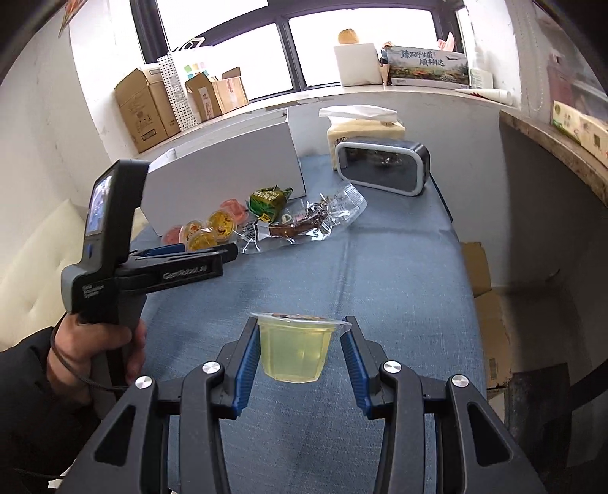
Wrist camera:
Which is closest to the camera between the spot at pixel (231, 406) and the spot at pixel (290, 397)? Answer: the spot at pixel (231, 406)
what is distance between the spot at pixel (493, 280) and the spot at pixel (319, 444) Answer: 94.3cm
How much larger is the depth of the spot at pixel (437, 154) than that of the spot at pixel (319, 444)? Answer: 34.6cm
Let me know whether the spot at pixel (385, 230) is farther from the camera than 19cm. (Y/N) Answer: Y
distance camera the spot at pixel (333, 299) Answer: 20.4cm
